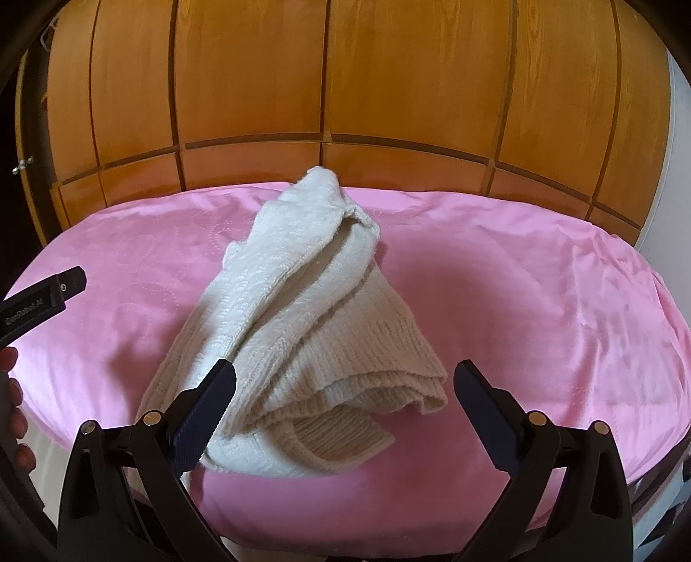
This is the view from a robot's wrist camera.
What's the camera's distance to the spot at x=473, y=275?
37.5 centimetres
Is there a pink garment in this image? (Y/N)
N
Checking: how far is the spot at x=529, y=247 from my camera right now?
45.5 centimetres
